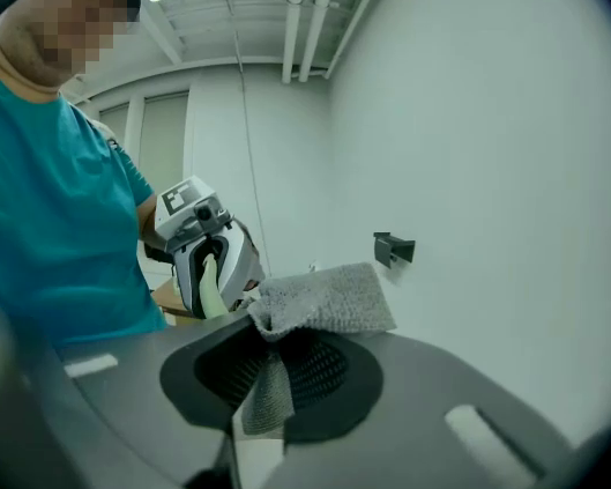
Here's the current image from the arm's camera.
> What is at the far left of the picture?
It is a person in a teal shirt, with their face blurred out.
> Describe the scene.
The view looks out from a gripper that is holding a piece of grey fabric in a plain, pale-walled room. On the left, a person in a teal shirt holds a white and grey device with a black-and-white marker on it. Pipes run along the ceiling, and a small dark fixture sticks out near the right-hand wall.
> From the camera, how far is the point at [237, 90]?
roughly 1.31 m
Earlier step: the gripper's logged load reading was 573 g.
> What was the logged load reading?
573 g
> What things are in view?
In view are a person in a teal shirt, a white and grey device with a square marker, a grey cloth, a dark fixture by the wall, ceiling pipes and a hanging cable.
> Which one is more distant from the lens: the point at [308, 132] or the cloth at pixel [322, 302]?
the point at [308, 132]
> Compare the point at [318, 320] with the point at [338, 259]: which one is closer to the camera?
the point at [318, 320]
